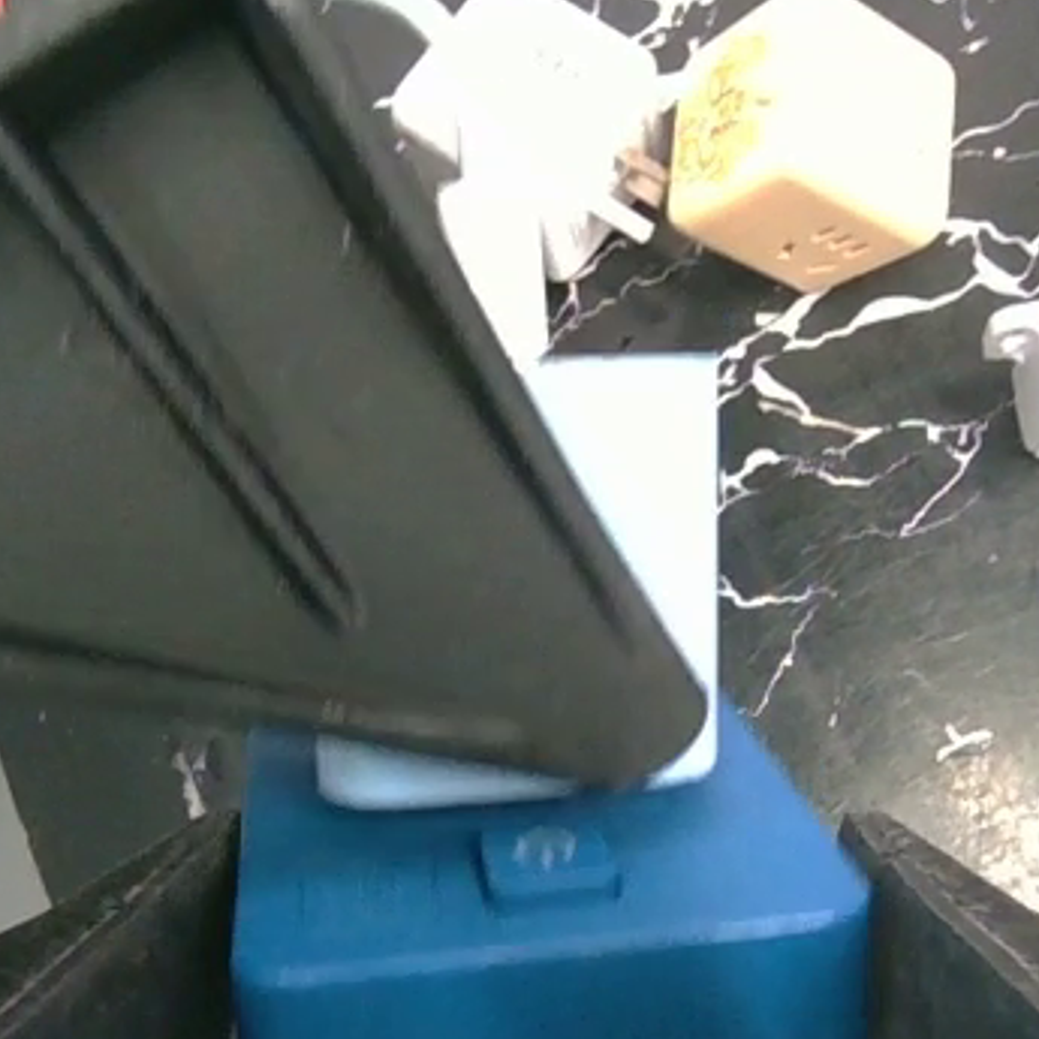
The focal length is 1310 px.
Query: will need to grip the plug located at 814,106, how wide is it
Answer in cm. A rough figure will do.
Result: 8 cm
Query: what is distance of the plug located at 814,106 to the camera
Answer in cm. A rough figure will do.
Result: 33 cm
